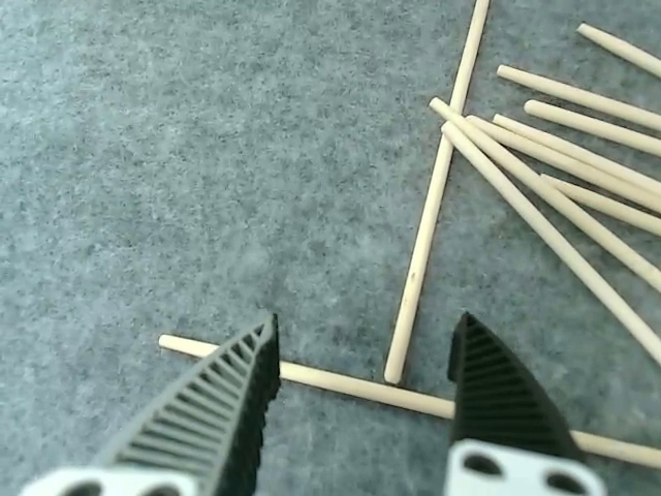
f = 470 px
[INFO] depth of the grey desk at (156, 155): 0.199 meters
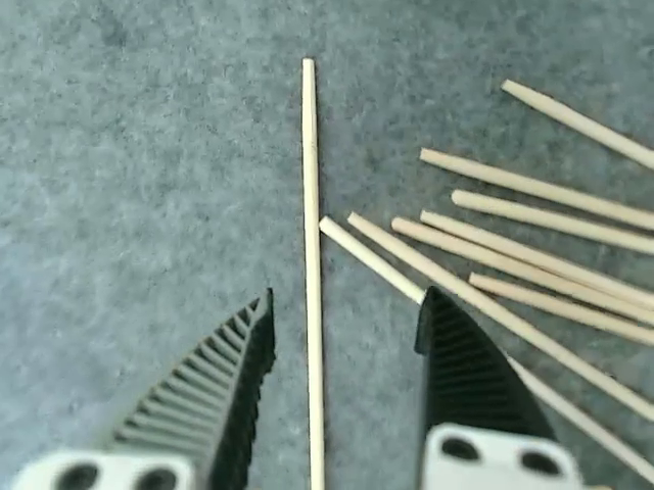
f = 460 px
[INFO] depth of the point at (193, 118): 0.204 meters
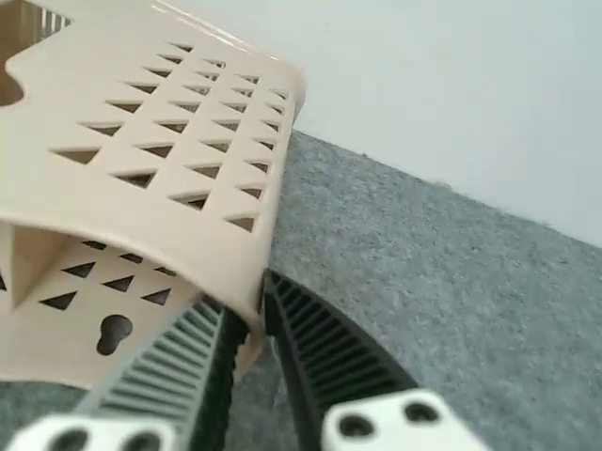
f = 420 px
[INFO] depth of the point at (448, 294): 0.289 meters
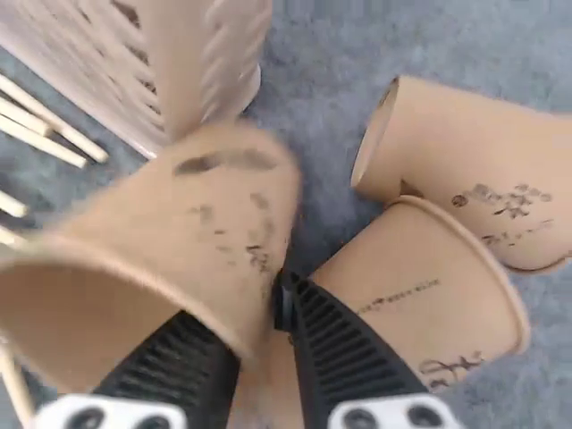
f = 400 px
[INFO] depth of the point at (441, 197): 0.158 meters
